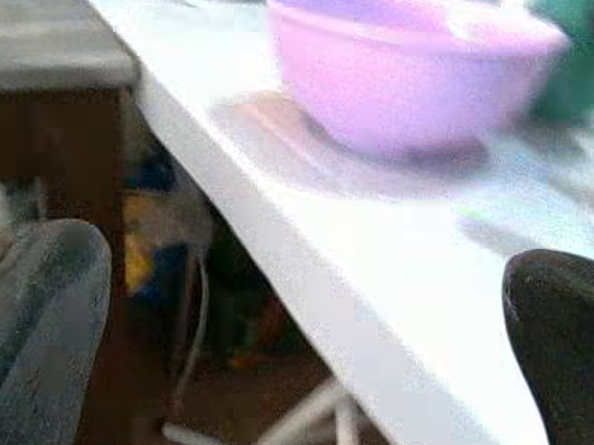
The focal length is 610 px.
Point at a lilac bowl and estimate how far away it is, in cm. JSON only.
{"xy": [403, 70], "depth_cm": 26.0}
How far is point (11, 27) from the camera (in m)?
0.460
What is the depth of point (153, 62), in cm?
42.6
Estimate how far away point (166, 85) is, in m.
0.392
